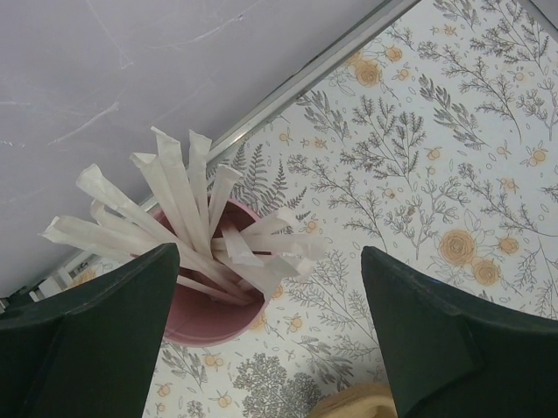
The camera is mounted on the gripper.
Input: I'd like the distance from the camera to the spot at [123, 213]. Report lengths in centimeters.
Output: 19.9cm
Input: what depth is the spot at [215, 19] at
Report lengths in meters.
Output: 0.256m
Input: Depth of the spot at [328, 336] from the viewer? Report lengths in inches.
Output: 14.9in
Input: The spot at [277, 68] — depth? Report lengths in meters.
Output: 0.393m
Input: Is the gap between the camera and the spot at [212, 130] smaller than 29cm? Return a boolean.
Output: False
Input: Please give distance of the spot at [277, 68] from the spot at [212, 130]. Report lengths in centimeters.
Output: 10.2cm
